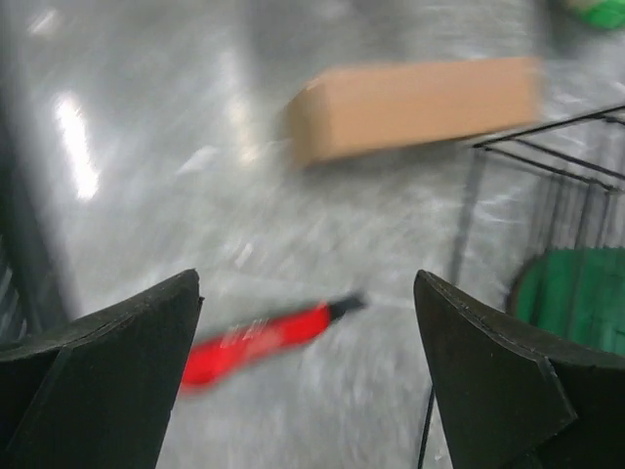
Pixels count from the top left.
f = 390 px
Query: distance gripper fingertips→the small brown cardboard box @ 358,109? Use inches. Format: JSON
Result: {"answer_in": 5.7}
